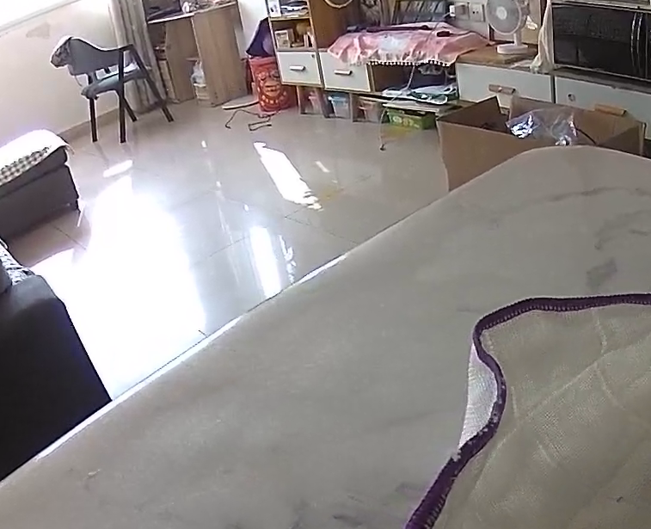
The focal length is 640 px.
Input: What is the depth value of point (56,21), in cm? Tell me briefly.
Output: The estimated depth of point (56,21) from the camera is 421.1 centimetres.
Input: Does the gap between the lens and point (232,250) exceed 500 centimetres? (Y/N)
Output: N
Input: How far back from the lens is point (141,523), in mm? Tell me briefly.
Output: Measured from the camera, point (141,523) is 275 millimetres away.
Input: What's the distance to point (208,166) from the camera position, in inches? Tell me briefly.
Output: From where the picture was taken, point (208,166) is about 125.6 inches away.
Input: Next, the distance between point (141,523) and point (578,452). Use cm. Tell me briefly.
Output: Point (141,523) and point (578,452) are 20.4 centimetres apart.
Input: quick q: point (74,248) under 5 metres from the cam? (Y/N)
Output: Y
